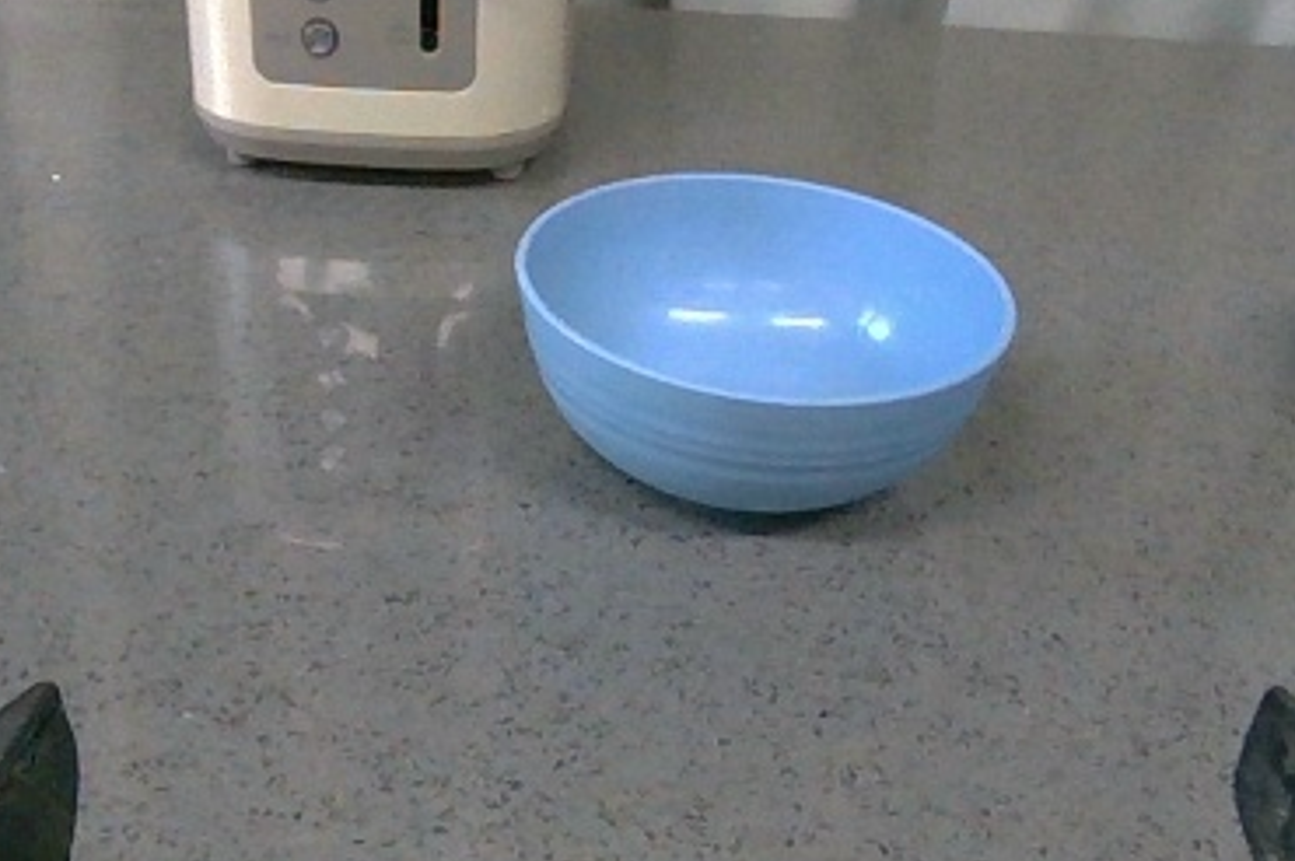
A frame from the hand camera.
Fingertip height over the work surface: 0.15 metres
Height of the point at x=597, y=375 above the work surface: 0.05 metres
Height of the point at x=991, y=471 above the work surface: 0.00 metres
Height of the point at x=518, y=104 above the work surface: 0.04 metres
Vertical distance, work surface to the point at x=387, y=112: 0.04 metres
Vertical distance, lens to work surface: 0.22 metres
